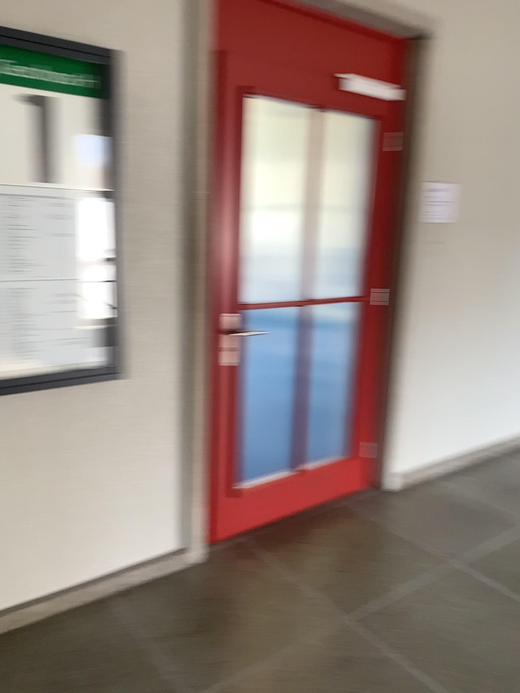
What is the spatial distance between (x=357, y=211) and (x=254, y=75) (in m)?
0.87

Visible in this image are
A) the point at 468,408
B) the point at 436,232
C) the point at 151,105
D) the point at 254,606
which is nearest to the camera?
the point at 151,105

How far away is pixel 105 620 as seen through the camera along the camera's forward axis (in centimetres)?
215

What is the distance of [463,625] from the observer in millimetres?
2193

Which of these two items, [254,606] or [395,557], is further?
[395,557]

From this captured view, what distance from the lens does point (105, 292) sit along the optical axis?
2.09m

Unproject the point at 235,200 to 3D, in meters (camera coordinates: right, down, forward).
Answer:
(-0.11, -0.61, 2.44)

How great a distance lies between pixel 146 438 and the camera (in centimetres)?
235

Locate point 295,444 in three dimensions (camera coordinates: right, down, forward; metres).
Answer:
(0.17, 0.51, 2.96)

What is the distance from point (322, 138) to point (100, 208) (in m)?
1.18

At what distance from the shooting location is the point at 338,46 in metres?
2.67

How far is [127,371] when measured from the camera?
7.31 feet

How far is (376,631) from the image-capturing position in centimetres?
214

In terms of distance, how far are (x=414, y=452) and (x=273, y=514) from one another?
43.1 inches

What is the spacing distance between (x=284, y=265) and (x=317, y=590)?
1412 millimetres

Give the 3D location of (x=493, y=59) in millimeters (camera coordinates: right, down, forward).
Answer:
(1238, -1523, 3092)

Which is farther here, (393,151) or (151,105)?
(393,151)

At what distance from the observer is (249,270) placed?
8.46ft

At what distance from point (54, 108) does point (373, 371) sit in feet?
6.74

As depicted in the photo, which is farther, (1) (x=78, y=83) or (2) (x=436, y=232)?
(2) (x=436, y=232)

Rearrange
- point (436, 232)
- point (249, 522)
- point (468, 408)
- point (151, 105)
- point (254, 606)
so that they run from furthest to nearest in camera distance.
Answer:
point (468, 408)
point (436, 232)
point (249, 522)
point (254, 606)
point (151, 105)

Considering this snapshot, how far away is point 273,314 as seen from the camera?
2.71 metres

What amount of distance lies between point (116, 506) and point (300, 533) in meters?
0.95
